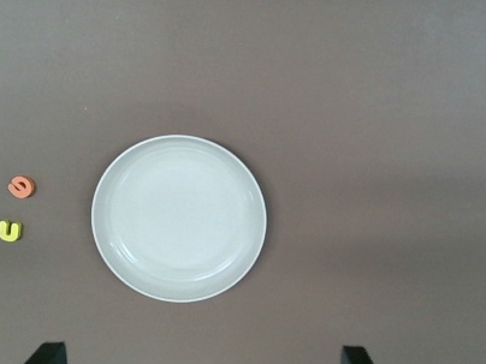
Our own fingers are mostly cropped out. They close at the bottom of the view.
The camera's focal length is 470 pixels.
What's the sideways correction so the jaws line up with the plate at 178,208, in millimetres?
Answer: 56 mm left
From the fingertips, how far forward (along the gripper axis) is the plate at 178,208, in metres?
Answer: about 0.388 m
